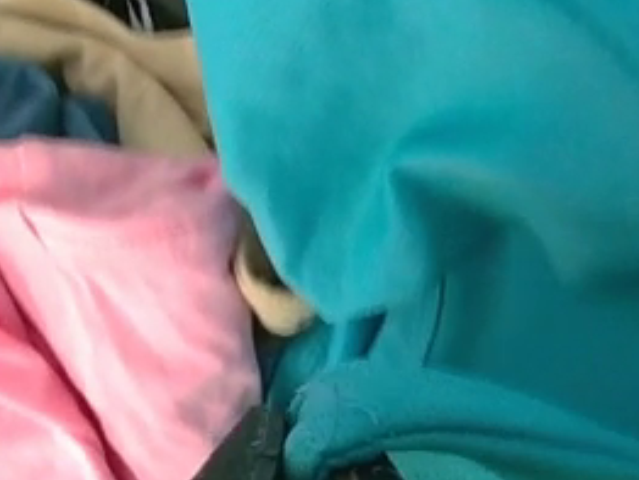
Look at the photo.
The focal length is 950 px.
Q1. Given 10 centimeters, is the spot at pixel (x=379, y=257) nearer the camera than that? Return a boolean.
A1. false

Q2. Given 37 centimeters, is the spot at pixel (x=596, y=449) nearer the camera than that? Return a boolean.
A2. true

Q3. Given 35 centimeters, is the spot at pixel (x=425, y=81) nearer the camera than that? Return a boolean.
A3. true

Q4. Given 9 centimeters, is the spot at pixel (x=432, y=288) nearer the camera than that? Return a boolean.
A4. false

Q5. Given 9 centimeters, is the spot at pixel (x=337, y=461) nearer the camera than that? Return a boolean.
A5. false

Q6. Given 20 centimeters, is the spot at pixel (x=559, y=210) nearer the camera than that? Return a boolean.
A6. true

